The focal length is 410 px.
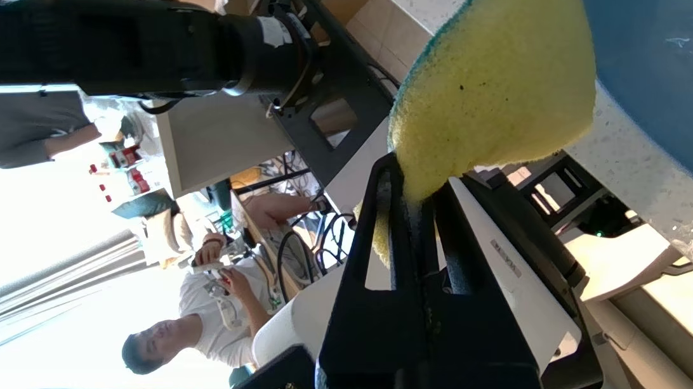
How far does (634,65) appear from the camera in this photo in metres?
0.207

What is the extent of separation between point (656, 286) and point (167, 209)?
12.523 feet

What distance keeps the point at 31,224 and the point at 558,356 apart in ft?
14.276

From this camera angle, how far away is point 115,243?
4.314 meters

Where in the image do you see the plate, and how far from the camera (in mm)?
(689, 51), 198 mm

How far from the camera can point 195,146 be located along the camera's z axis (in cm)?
168.0

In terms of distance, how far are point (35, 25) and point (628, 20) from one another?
375 mm

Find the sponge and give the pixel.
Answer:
(499,83)

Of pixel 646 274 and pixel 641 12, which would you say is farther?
pixel 646 274

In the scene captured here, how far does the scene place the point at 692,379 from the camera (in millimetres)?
1112

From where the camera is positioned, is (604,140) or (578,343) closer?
(604,140)

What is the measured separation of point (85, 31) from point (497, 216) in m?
0.387

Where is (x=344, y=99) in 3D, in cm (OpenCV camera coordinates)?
(-0.2, -10.7, 45.6)

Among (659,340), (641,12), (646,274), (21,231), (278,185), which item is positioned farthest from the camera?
(21,231)

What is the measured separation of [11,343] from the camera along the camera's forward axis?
3.769 m

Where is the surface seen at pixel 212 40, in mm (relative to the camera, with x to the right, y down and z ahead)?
(-127, -147, 391)

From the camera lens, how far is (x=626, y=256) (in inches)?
35.30

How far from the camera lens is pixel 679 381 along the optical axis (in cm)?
108.5

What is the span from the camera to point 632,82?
0.206 meters
